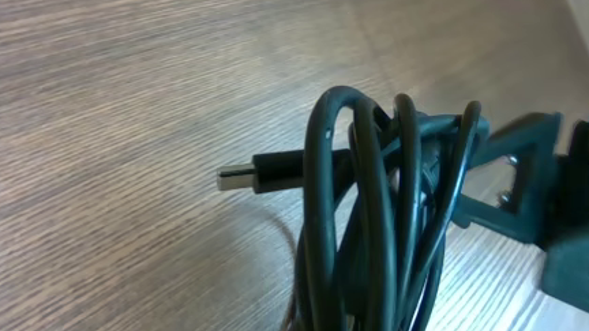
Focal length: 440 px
Prompt: Depth difference? the spot at pixel [569, 3] vs. the spot at pixel [451, 17].
Response: 18.7 cm

Prompt: Where along the depth axis is the spot at pixel [477, 309], counting from the camera?
Response: 38.2 cm

Prompt: checking depth order, the spot at pixel [586, 147] or the spot at pixel [138, 311] nearer the camera?
Response: the spot at pixel [586, 147]

Prompt: Give the 3D distance separating the spot at pixel [51, 247] and the spot at pixel [466, 19].
Response: 44.3 cm

Prompt: I want to know how far the spot at pixel [466, 19] is from the camera.
Response: 47.3 cm

Prompt: So is the spot at pixel [51, 247] further from the camera than 32 cm, would you say? Reply YES or NO.
Response: NO

